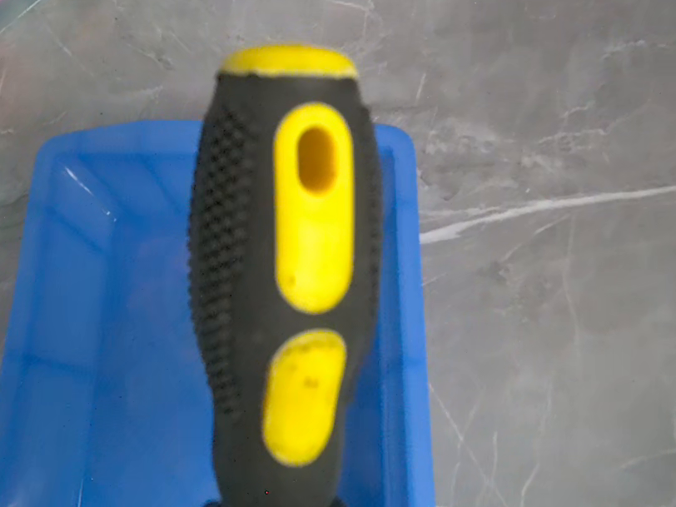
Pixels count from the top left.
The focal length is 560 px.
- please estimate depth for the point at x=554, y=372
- about 22.8 cm
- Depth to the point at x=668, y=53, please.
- about 26.8 cm
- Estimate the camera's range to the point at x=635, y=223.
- about 24.5 cm
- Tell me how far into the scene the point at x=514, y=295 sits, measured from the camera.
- about 23.7 cm
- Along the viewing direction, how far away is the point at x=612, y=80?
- about 26.4 cm
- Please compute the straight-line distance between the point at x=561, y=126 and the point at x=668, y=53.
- about 6.2 cm
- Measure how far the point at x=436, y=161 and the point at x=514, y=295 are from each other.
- about 6.4 cm
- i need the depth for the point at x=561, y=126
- about 25.8 cm
